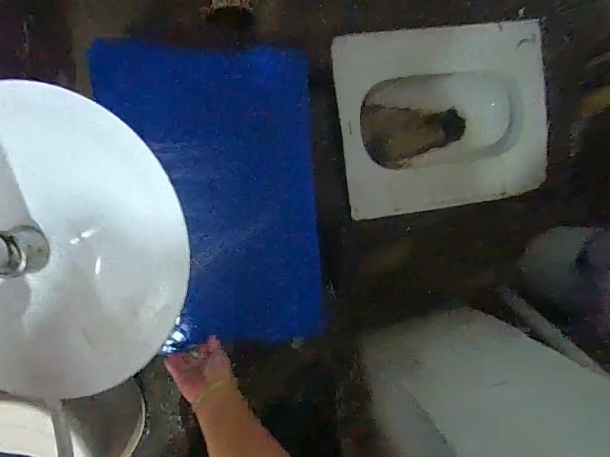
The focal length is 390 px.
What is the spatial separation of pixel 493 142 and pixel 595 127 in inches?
8.24

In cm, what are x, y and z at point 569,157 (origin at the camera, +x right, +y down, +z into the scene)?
(64.8, -17.3, 95.0)

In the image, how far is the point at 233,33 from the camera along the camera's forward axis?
0.861 m

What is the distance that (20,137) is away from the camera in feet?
0.750

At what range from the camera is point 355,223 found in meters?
0.898

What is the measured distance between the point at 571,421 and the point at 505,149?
2.256 feet

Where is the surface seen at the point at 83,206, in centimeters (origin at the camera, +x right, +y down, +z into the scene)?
(-13.3, -1.3, 23.3)

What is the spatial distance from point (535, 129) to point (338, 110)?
1.579 ft

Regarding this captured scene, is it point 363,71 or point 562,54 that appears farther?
point 562,54

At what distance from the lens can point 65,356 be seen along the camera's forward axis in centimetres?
25.1

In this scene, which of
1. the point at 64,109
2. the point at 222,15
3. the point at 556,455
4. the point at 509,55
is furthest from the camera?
the point at 509,55

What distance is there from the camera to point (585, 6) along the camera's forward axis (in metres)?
0.897

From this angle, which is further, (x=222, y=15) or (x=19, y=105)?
(x=222, y=15)

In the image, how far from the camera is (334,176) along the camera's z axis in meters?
0.904

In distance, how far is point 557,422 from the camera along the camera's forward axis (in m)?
0.472

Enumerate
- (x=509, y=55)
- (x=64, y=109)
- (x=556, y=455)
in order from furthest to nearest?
(x=509, y=55) > (x=556, y=455) > (x=64, y=109)

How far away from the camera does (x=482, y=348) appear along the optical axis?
59.5 centimetres

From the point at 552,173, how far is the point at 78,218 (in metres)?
1.099

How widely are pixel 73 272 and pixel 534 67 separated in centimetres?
106.2

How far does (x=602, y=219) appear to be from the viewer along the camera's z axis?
0.801 meters

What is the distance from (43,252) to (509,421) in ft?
1.924

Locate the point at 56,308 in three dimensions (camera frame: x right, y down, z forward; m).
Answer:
(-0.155, 0.050, 0.241)

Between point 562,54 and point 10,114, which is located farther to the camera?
point 562,54
